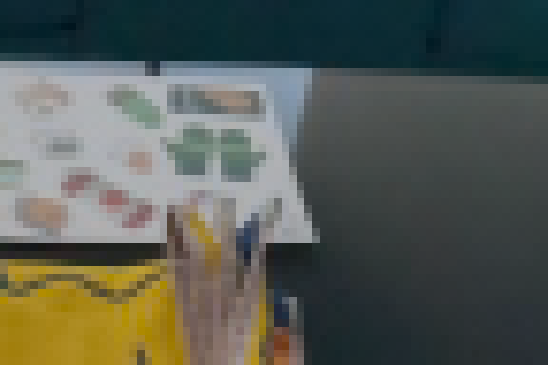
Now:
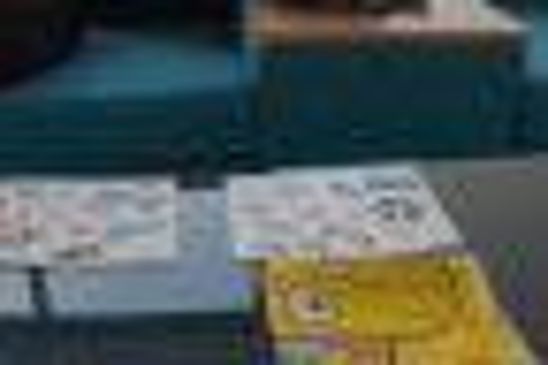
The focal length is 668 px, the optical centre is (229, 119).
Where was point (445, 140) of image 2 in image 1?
[334, 28]
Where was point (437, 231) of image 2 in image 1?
[270, 198]
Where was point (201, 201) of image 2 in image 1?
out of view
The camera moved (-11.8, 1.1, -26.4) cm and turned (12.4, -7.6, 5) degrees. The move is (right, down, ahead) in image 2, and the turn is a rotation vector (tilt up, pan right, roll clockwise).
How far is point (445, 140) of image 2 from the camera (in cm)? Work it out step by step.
Match in image 1: (334, 28)
Lens distortion: too large to triangulate
Depth ≈ 106.8 cm
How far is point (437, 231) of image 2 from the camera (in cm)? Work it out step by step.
Match in image 1: (270, 198)
Lens distortion: too large to triangulate
Depth ≈ 59.6 cm
